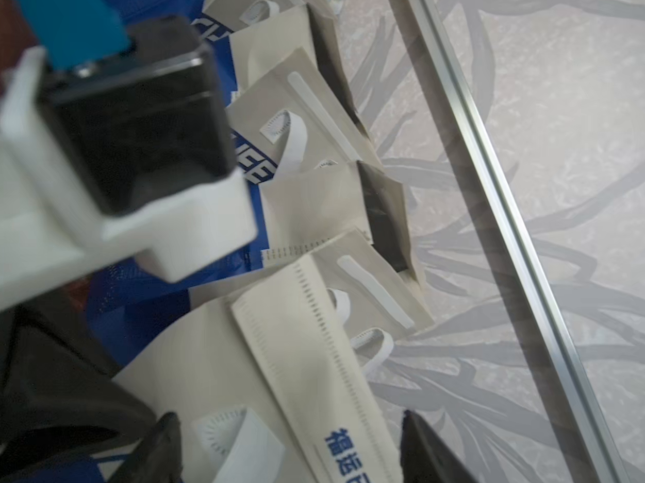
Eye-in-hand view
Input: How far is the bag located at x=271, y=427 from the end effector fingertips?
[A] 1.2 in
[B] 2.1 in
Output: B
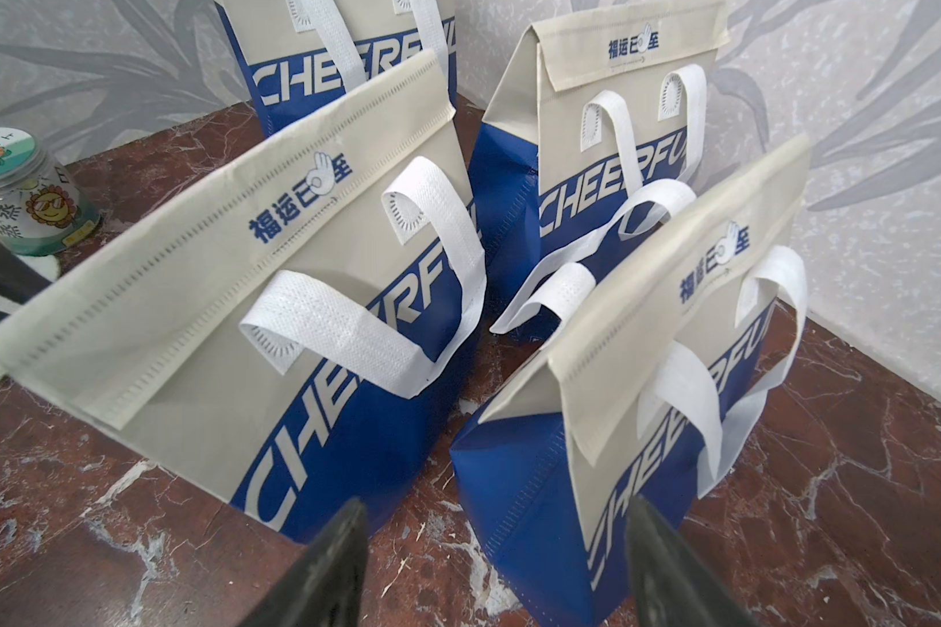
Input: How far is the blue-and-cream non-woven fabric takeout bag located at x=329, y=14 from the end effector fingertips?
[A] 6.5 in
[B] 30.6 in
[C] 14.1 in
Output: C
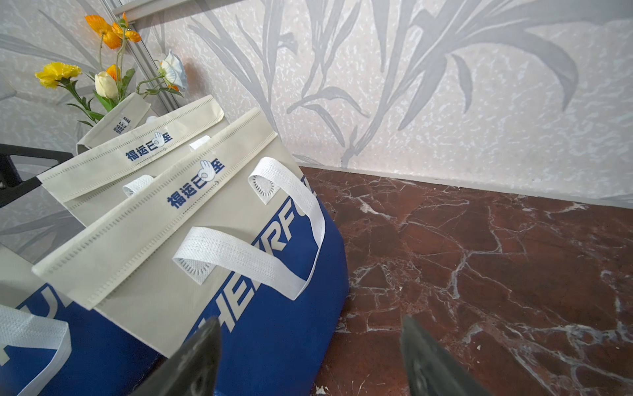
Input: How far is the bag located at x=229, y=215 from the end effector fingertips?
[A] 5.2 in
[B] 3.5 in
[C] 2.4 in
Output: A
